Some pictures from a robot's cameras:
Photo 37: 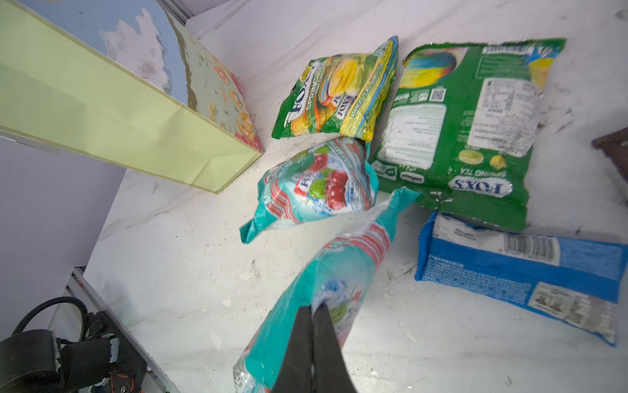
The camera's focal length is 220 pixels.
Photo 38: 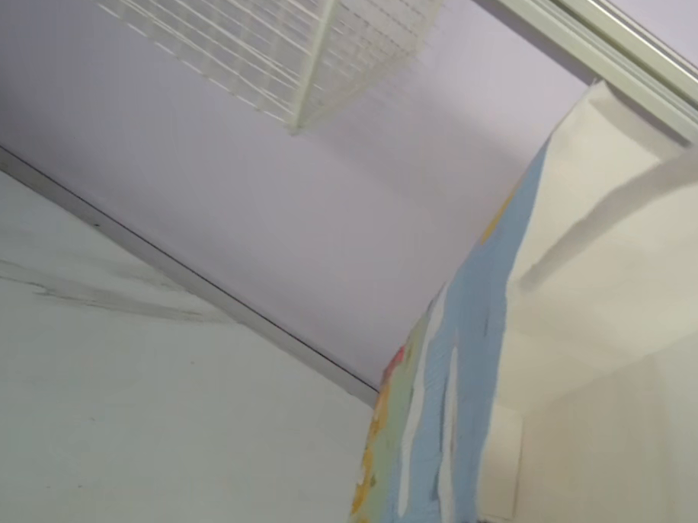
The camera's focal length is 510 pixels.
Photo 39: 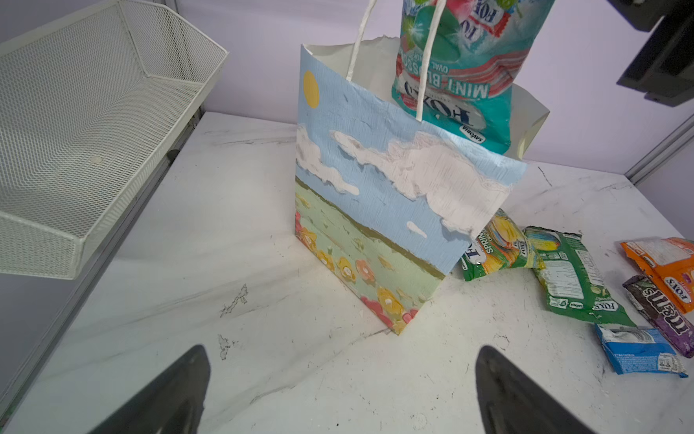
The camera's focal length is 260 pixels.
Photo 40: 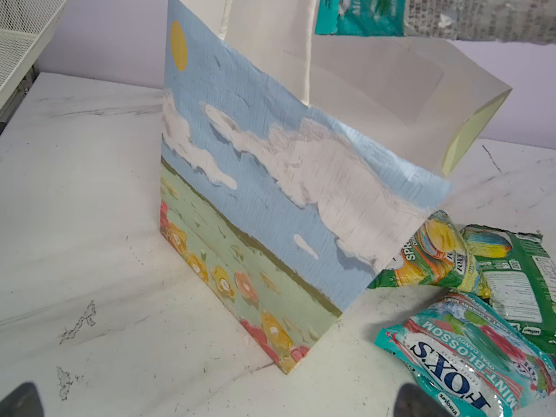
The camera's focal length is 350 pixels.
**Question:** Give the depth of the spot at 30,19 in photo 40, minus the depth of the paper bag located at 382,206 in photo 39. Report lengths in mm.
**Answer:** 106 mm

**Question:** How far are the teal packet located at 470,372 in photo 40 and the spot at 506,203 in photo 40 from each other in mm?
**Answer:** 371 mm

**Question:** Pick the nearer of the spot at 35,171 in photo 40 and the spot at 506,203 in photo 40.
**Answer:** the spot at 35,171 in photo 40

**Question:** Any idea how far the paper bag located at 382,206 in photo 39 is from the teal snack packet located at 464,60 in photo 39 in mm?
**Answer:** 127 mm

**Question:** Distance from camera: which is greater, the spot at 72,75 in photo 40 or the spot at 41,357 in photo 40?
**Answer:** the spot at 72,75 in photo 40

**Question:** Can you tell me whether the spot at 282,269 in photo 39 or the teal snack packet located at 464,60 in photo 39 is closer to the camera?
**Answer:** the teal snack packet located at 464,60 in photo 39

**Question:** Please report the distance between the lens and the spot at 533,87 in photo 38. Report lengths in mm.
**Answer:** 329 mm

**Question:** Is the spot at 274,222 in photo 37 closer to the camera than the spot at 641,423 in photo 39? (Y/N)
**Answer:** Y

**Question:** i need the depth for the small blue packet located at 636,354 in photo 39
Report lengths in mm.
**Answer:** 383 mm

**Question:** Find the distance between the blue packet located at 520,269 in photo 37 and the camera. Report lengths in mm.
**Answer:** 162 mm

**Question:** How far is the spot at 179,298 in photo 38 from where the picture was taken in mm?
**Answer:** 543 mm

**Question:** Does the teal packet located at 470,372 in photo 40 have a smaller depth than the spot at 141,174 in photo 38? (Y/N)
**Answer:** Y

